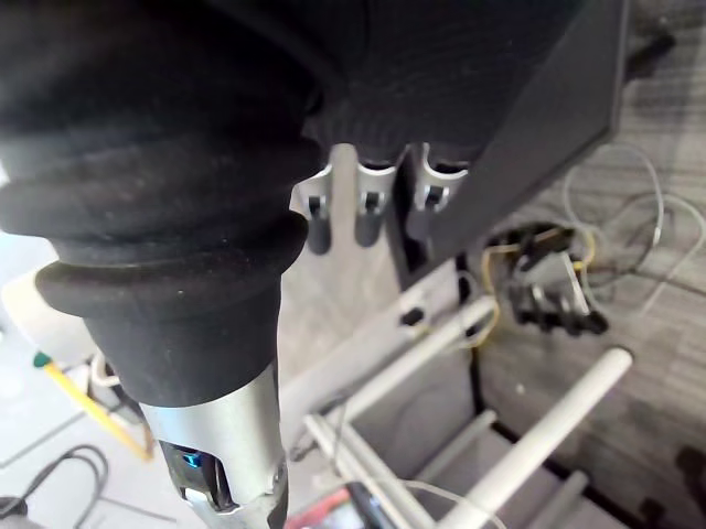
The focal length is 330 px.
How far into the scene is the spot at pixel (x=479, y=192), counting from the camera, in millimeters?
The spot at pixel (x=479, y=192) sits 320 millimeters from the camera.
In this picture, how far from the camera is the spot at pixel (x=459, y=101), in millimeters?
The camera sees the spot at pixel (x=459, y=101) at a depth of 96 millimeters.
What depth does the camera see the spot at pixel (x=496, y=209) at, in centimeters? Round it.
Seen from the camera, the spot at pixel (x=496, y=209) lies at a depth of 35 centimeters.
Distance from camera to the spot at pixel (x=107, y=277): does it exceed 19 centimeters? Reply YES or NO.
NO
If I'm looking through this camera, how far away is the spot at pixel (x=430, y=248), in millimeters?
From the viewpoint of this photo, the spot at pixel (x=430, y=248) is 311 millimeters away.
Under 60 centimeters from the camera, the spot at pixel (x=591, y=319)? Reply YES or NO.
NO
